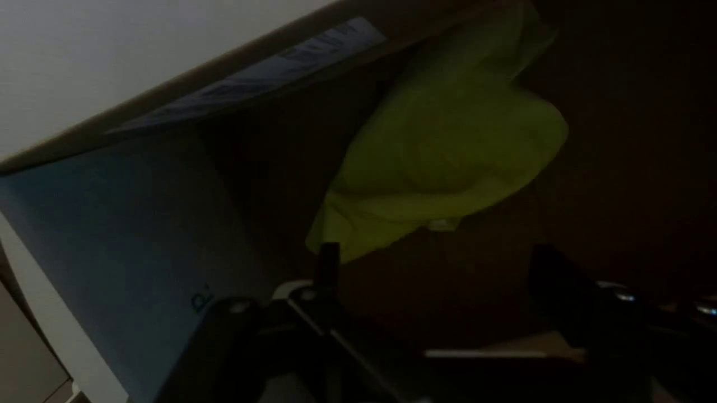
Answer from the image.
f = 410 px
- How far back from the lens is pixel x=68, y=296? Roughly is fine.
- About 0.23 m.
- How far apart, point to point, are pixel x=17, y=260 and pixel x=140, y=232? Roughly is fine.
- About 0.42 m.
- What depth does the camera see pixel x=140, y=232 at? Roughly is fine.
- About 0.28 m.
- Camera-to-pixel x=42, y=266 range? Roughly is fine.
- About 0.22 m.
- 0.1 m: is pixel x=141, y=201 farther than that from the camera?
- Yes.
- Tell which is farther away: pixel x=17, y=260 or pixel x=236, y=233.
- Pixel x=17, y=260.
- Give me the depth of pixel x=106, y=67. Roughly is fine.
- About 0.46 m.
